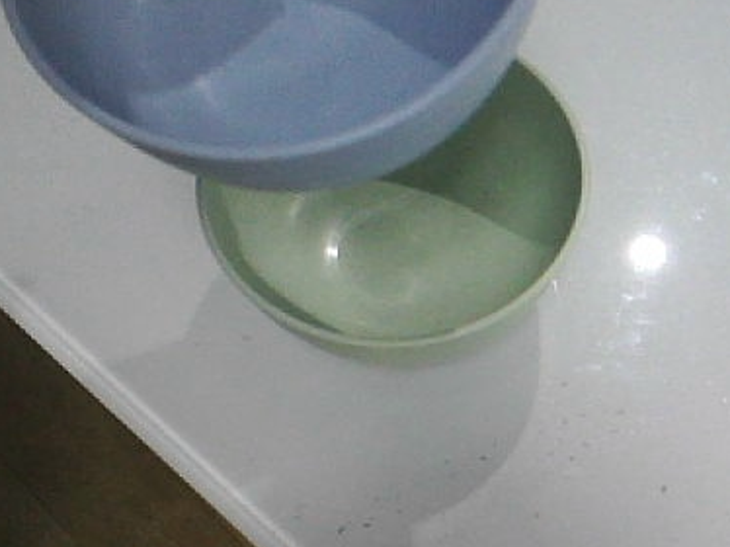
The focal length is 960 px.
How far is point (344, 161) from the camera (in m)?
0.221
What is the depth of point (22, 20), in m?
0.224
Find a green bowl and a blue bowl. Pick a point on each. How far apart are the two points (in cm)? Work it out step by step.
Green bowl: at (412, 258), depth ≈ 37.6 cm
Blue bowl: at (266, 63), depth ≈ 28.4 cm
Offset across the image ≈ 5.9 cm
Depth offset = 37.6 − 28.4 = 9.2 cm
Total distance = √(offset across the image² + depth offset²) = √(5.9² + 9.2²) = 10.9 cm
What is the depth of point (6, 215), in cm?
39.0
